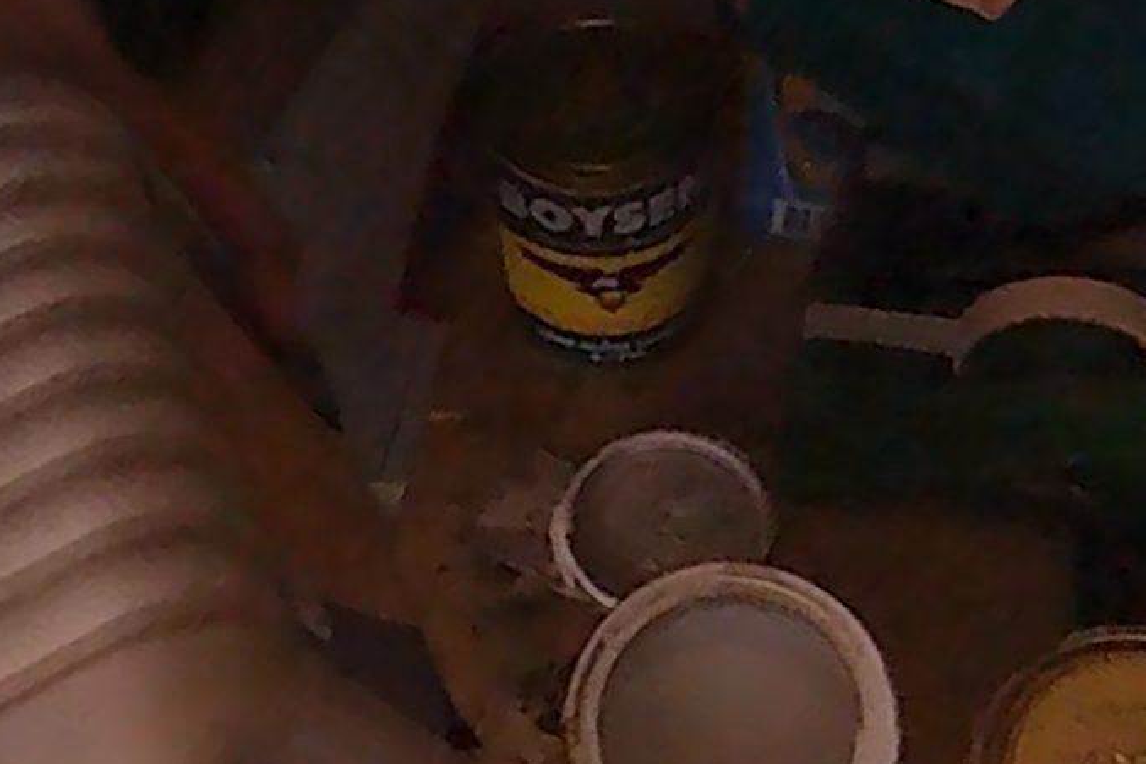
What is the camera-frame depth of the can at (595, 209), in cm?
61.2
